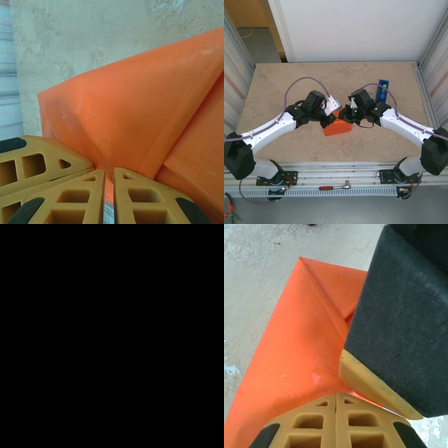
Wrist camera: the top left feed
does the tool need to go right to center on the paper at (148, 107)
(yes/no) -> Yes
